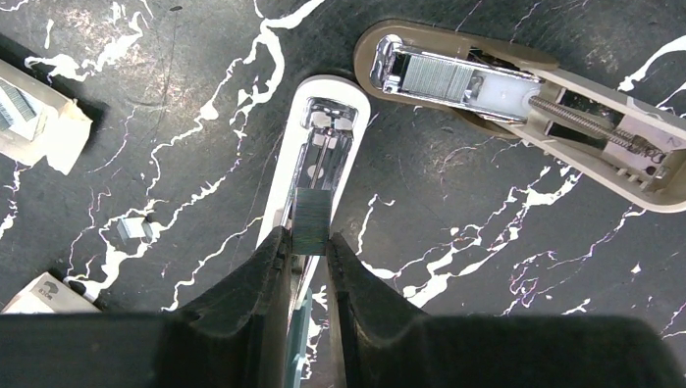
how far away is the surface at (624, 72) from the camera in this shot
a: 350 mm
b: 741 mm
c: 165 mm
c
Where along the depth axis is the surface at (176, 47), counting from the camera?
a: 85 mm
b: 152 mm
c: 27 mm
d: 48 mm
b
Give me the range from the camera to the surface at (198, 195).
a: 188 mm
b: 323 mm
a
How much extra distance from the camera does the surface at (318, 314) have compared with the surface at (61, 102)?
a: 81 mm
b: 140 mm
a
